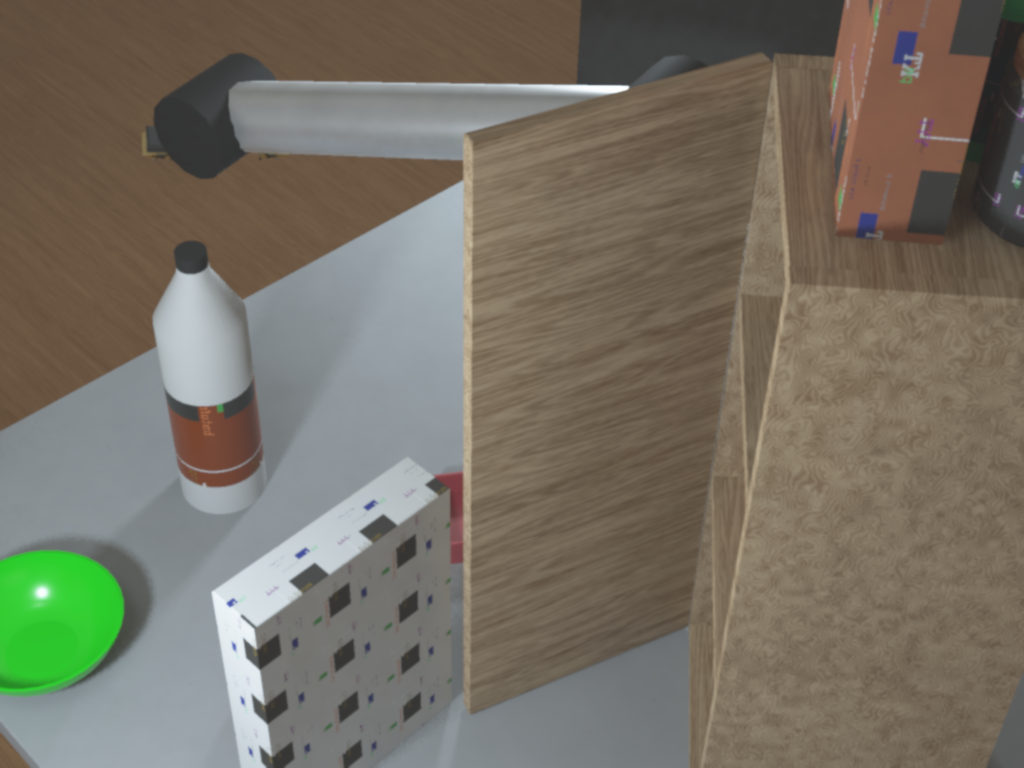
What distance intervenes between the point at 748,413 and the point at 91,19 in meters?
3.06

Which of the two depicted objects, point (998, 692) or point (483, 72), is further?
point (483, 72)

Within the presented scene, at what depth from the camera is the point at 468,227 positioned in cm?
112.6

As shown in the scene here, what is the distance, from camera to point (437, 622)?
1.42 meters

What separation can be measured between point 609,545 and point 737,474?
0.13m

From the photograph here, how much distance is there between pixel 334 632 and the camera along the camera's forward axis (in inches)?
51.34

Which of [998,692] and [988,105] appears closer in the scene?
[988,105]

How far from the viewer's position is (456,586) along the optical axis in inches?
63.91

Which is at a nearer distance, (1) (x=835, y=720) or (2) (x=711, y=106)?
(2) (x=711, y=106)

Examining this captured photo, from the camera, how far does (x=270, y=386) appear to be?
1.82 metres

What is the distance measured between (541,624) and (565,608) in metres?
0.03

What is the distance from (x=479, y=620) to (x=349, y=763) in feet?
0.56

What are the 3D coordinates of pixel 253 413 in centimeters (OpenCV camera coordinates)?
(-25.6, 2.9, 162.9)

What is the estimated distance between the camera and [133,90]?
144.37 inches

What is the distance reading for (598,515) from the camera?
55.24 inches

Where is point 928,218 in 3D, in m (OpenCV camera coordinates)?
(0.251, -0.100, 0.991)

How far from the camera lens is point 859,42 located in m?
0.98
